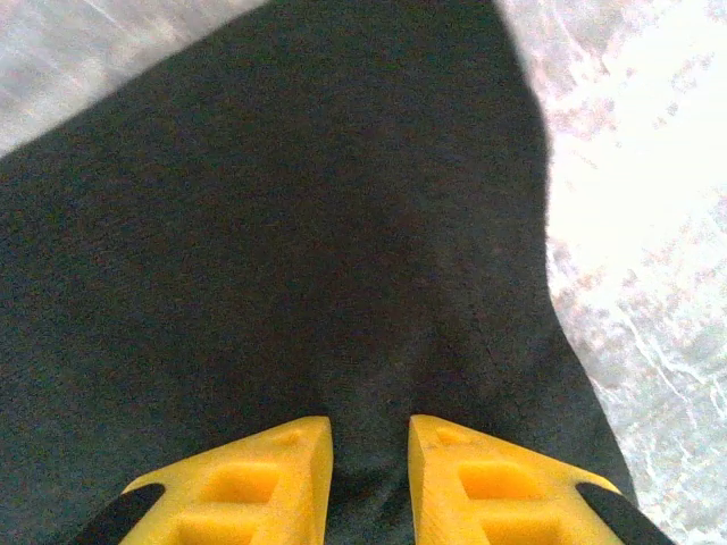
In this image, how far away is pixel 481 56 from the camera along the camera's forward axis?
0.232 feet

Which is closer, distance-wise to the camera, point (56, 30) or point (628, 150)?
point (56, 30)

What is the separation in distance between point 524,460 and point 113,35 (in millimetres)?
88

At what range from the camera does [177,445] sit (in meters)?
0.087

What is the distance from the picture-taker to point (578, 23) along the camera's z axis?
7.1cm

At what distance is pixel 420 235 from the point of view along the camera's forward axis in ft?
0.261

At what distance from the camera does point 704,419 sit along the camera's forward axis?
115 mm

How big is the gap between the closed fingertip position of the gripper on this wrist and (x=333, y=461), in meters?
0.010

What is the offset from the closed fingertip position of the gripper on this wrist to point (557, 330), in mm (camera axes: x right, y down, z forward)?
(40, -22, 1)

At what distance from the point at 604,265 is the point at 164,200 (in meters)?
0.084

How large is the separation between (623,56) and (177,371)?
0.096m

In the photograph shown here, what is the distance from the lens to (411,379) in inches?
3.50

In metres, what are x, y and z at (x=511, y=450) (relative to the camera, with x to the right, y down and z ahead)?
(0.024, 0.030, 0.074)

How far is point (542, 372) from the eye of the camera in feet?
0.311

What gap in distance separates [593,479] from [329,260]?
0.175ft

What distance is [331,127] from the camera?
2.75 inches

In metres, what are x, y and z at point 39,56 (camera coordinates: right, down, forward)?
(-0.046, -0.030, 0.061)

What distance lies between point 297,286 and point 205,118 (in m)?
0.031

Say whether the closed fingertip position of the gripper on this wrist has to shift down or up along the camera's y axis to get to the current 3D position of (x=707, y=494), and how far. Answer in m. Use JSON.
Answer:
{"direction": "down", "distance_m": 0.030}

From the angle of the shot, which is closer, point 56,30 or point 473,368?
point 56,30

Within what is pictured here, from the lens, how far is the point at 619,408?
0.108 meters

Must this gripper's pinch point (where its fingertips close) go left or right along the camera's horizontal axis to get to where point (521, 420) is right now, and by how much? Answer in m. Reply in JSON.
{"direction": "right", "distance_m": 0.033}

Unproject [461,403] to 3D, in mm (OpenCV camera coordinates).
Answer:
(19, 28, 92)

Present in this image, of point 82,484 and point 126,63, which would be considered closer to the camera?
point 126,63
